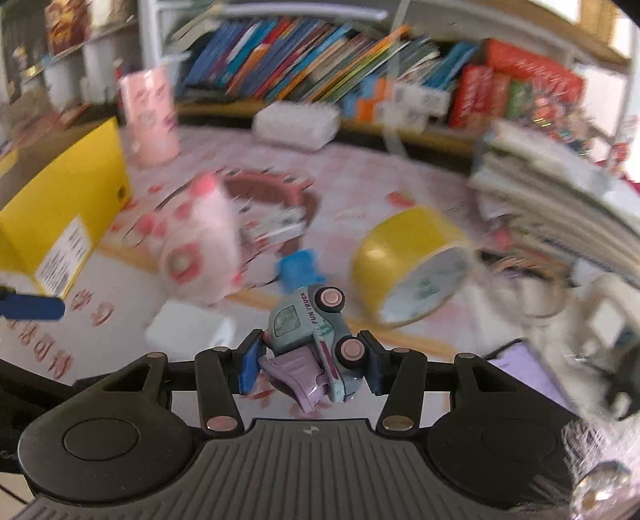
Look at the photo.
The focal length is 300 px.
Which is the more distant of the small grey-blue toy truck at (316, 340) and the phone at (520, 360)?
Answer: The phone, by depth.
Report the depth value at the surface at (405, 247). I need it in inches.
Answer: Around 7.0 in.
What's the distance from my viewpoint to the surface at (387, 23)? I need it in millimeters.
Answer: Around 392 mm.
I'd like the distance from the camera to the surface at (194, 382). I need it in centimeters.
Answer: Approximately 8.5 cm.
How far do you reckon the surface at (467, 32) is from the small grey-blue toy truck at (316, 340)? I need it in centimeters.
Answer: Straight line: 62.4 cm.
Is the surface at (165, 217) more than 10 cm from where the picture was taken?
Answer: yes
